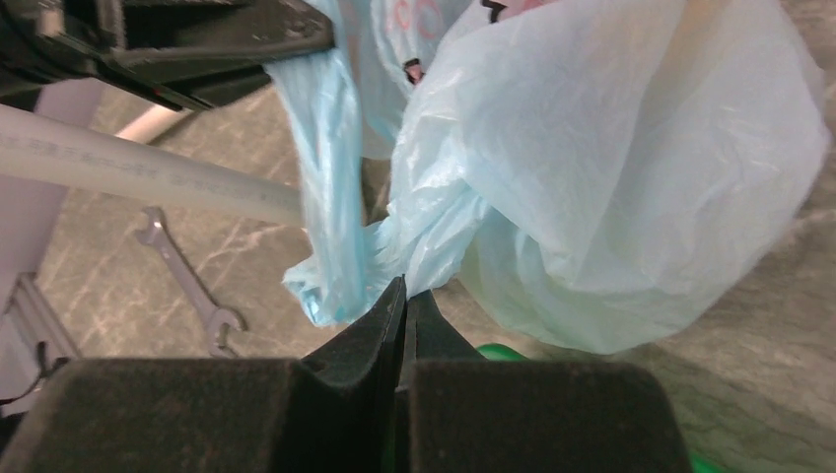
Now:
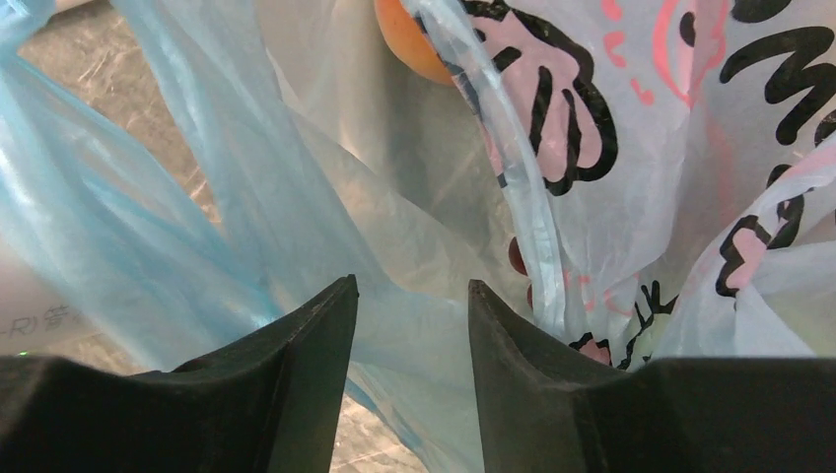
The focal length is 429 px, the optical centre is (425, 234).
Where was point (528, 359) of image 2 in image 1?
on the gripper
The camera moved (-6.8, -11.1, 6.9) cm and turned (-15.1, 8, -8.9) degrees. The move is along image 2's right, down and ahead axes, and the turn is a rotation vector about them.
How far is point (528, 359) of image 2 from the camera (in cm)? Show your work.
Match in image 1: it moves with the camera, so can't triangulate
Depth ~ 7.9 cm
